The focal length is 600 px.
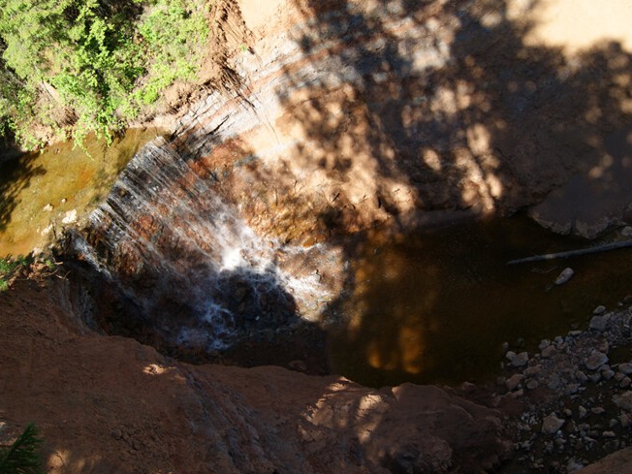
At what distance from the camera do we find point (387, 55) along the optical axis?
36.5 ft

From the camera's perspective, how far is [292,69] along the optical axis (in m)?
11.3

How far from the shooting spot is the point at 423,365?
10065 millimetres

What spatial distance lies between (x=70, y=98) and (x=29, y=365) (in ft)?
22.8

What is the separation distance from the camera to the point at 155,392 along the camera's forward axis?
6.96m

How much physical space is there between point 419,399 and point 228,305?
433 cm

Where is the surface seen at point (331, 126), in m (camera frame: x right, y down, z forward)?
(0.28, -2.10, 11.43)

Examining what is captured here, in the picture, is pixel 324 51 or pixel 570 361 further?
pixel 324 51

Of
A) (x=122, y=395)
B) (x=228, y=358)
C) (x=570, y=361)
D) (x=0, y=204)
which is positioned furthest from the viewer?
(x=0, y=204)

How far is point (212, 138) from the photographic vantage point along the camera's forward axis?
11.6 meters

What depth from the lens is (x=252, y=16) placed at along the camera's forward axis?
37.5ft

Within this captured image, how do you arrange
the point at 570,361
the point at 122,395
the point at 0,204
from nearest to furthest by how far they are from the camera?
1. the point at 122,395
2. the point at 570,361
3. the point at 0,204

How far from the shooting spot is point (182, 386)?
7.13 meters

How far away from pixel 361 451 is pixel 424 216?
5139 mm

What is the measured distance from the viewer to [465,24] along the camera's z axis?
1082cm

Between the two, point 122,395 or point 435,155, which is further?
point 435,155

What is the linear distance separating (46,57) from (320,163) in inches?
239

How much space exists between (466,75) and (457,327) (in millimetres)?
4483

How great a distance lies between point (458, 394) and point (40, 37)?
10.2 meters

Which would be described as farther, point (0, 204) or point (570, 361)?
point (0, 204)

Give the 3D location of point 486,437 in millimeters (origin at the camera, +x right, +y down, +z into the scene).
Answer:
(2293, 2716, 8322)

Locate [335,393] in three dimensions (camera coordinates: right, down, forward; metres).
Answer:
(0.28, 2.28, 8.81)

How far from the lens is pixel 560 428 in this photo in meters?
8.46
